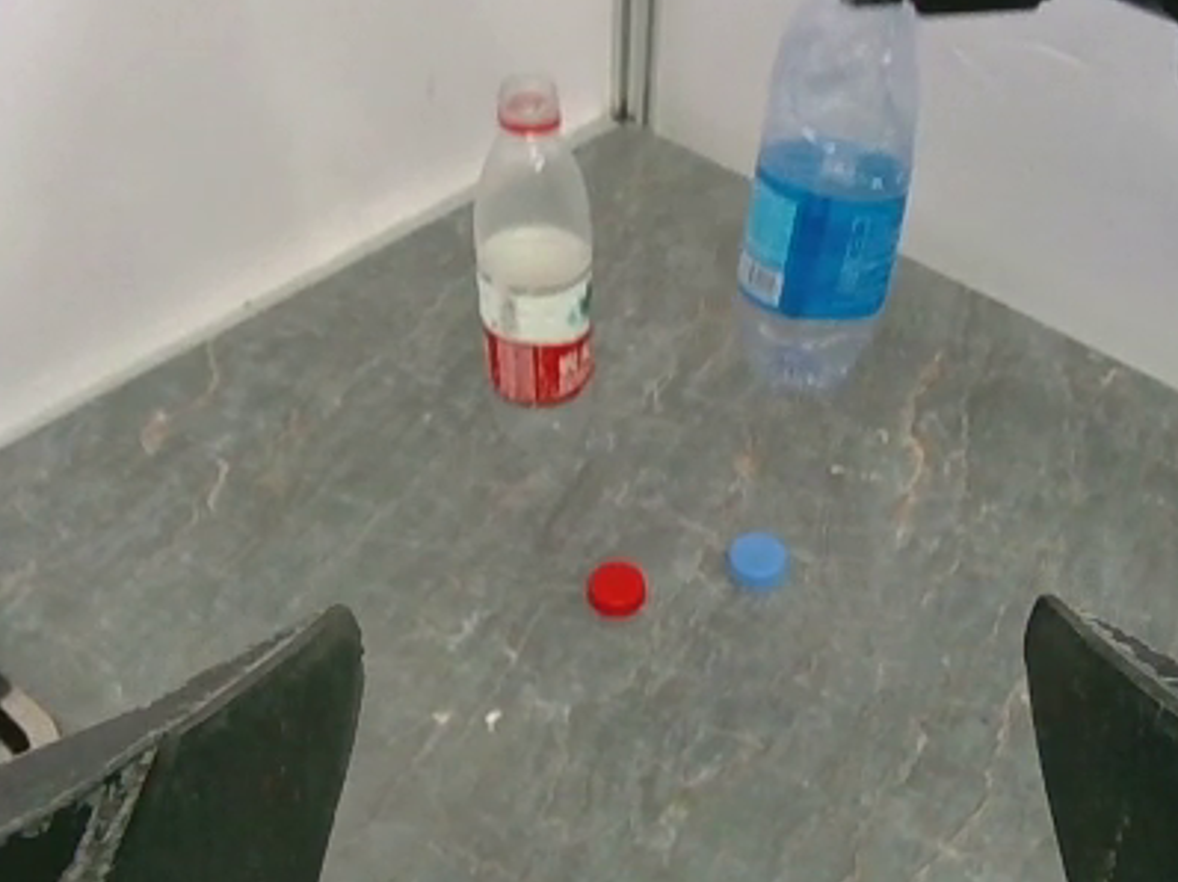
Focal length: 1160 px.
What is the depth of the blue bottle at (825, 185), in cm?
50.3
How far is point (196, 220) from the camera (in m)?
0.756
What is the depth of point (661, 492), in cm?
70.0
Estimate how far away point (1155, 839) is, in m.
0.108
